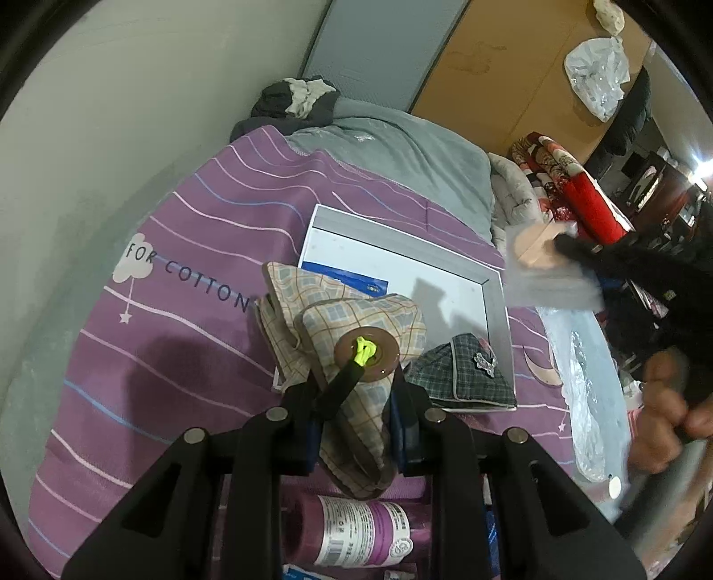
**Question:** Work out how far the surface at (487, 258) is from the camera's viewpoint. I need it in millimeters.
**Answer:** Approximately 439 millimeters

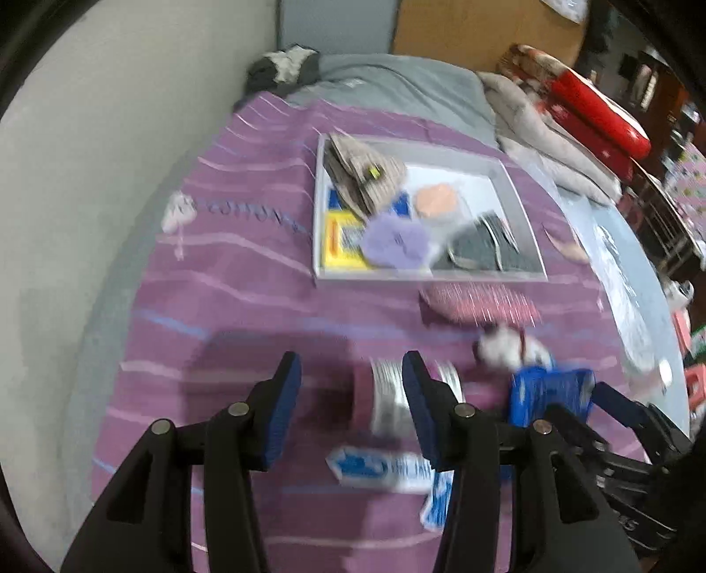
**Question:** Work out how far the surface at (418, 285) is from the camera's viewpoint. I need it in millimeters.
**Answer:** Approximately 250 millimeters

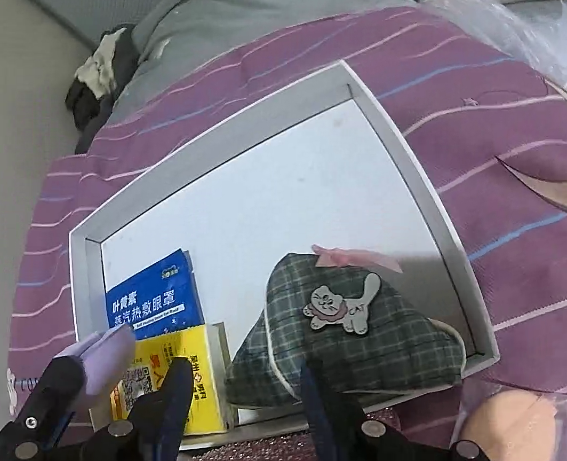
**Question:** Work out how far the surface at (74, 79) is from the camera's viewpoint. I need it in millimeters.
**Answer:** Approximately 634 millimeters

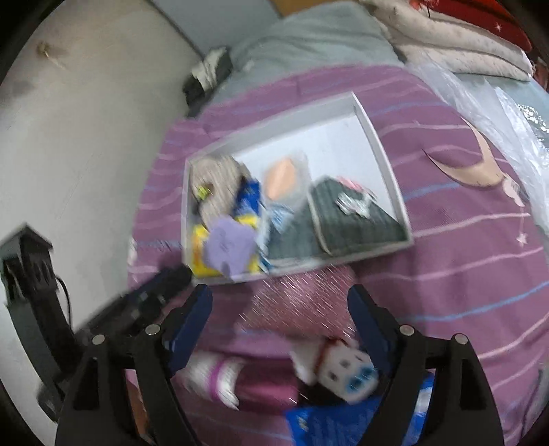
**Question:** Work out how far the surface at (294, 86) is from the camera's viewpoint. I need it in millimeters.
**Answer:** Approximately 326 millimeters

